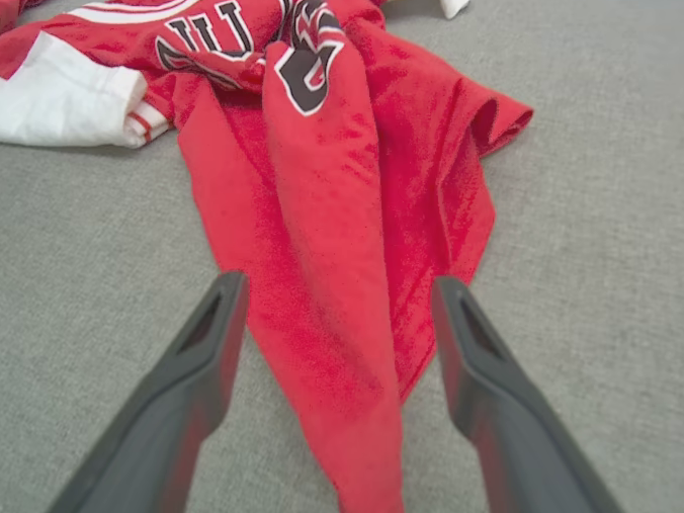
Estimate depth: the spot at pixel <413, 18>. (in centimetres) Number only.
32
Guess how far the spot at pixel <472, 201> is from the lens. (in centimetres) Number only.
19
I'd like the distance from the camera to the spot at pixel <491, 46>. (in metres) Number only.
0.29
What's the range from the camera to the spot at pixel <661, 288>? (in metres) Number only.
0.17
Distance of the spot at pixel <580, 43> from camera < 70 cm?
yes
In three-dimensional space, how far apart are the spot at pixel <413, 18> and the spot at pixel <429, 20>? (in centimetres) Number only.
1
